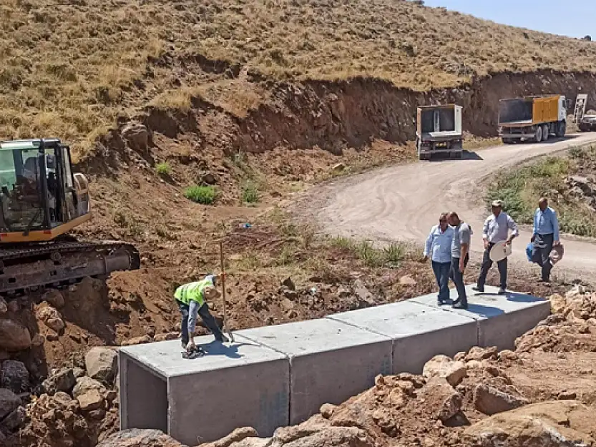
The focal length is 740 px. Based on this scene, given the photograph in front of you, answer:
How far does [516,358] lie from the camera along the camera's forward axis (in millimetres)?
9966

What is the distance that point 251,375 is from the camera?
9.03 m

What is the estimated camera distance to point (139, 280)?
47.6 feet

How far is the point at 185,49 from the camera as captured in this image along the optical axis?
108ft

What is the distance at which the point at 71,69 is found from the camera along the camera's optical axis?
2772cm

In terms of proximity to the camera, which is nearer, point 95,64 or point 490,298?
point 490,298

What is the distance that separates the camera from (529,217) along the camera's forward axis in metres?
21.7

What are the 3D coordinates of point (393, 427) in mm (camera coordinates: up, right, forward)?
(-2073, 965, 7615)

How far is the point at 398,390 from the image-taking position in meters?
8.22

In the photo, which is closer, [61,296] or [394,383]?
[394,383]

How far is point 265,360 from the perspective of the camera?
9.12 meters

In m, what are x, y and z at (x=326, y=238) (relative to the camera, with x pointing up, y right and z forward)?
(-0.39, 0.75, 19.53)

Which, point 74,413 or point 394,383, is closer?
point 394,383

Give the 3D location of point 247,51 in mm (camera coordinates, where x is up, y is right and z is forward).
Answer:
(8110, -2369, 35018)

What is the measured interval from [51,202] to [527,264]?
10.0 metres

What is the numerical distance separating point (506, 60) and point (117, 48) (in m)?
26.9

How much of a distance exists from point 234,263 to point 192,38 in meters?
20.6

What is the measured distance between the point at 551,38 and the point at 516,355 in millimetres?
59447

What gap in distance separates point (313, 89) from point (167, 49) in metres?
6.63

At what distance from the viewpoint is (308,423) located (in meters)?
7.69

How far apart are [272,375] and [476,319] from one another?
11.8 feet

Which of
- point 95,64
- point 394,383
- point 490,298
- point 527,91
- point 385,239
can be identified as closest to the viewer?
point 394,383

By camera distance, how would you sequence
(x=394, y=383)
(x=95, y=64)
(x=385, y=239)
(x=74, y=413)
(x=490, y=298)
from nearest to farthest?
(x=394, y=383) < (x=74, y=413) < (x=490, y=298) < (x=385, y=239) < (x=95, y=64)
